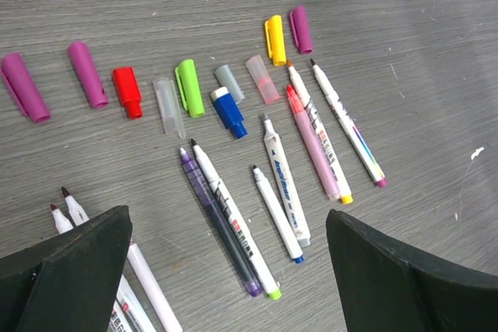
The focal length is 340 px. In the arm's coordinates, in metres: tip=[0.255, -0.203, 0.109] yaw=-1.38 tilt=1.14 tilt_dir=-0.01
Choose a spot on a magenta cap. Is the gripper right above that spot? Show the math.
Magenta cap: pixel (25, 94)
Spot straight below the gripper: (173, 227)
Gap right in the image ≈ -0.099 m
Gap up in the image ≈ 0.075 m
Image right, in the arm's axes = (cos(yaw), sin(yaw)) = (cos(-1.38), sin(-1.38)) = (0.190, -0.982)
Image up, in the arm's axes = (-sin(yaw), cos(yaw)) = (0.982, 0.190)
Move = gap right × image right + gap up × image up = -0.099 × (0.190, -0.982) + 0.075 × (0.982, 0.190) = (0.055, 0.111) m
Target = tip + move = (0.255, -0.203) + (0.055, 0.111) = (0.310, -0.092) m
Distance to move = √(0.055² + 0.111²) = 0.124 m
Lined up (within 0.02 m)? 0.124 ≥ 0.02, so no
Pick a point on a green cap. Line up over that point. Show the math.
Green cap: pixel (186, 73)
Spot straight below the gripper: (173, 227)
Gap right in the image ≈ 0.000 m
Gap up in the image ≈ 0.110 m
Image right, in the arm's axes = (cos(yaw), sin(yaw)) = (cos(-1.38), sin(-1.38)) = (0.190, -0.982)
Image up, in the arm's axes = (-sin(yaw), cos(yaw)) = (0.982, 0.190)
Move = gap right × image right + gap up × image up = 0.000 × (0.190, -0.982) + 0.110 × (0.982, 0.190) = (0.108, 0.021) m
Target = tip + move = (0.255, -0.203) + (0.108, 0.021) = (0.363, -0.182) m
Distance to move = √(0.108² + 0.021²) = 0.110 m
Already lined up (within 0.02 m)? 0.110 ≥ 0.02, so no
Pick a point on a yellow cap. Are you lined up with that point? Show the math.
Yellow cap: pixel (273, 26)
Spot straight below the gripper: (173, 227)
Gap right in the image ≈ 0.072 m
Gap up in the image ≈ 0.172 m
Image right, in the arm's axes = (cos(yaw), sin(yaw)) = (cos(-1.38), sin(-1.38)) = (0.190, -0.982)
Image up, in the arm's axes = (-sin(yaw), cos(yaw)) = (0.982, 0.190)
Move = gap right × image right + gap up × image up = 0.072 × (0.190, -0.982) + 0.172 × (0.982, 0.190) = (0.183, -0.038) m
Target = tip + move = (0.255, -0.203) + (0.183, -0.038) = (0.438, -0.241) m
Distance to move = √(0.183² + (-0.038)²) = 0.187 m
Lined up (within 0.02 m)? 0.187 ≥ 0.02, so no
